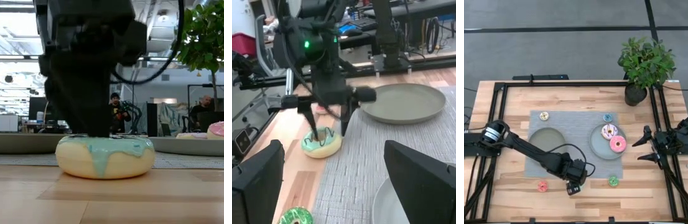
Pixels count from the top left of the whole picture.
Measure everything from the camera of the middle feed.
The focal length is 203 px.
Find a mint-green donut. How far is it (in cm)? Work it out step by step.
Position in the image: (322, 143)
Opposite edges: (308, 156), (333, 131)
Span in the image = sqrt((333 - 308)^2 + (156 - 131)^2) = 35 px
True span: about 7.4 cm
Distance from the camera = focal length * true span / span in the image = 203 * 7.4 / 35 = 42.9 cm
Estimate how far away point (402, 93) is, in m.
0.553
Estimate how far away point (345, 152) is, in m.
0.402
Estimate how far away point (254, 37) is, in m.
2.100
